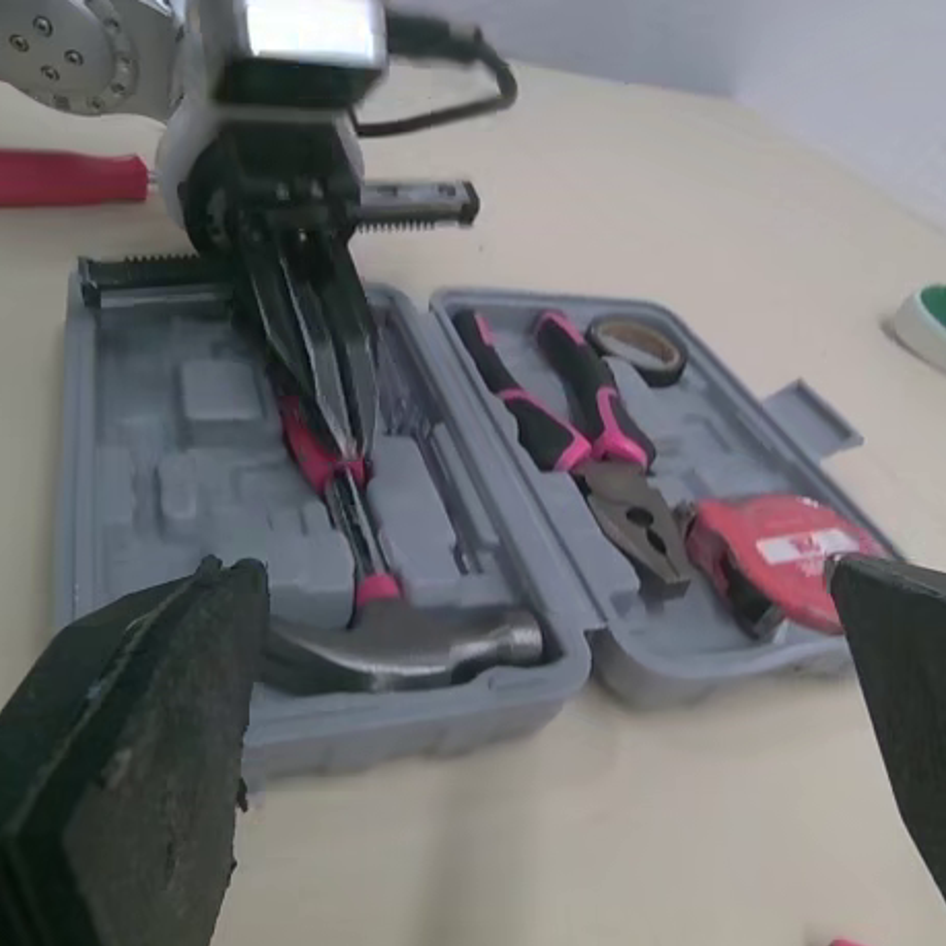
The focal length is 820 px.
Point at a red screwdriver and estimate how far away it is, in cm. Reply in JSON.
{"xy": [36, 178], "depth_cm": 33.3}
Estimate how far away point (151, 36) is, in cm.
29.4
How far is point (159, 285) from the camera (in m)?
0.272
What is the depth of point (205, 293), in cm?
27.9
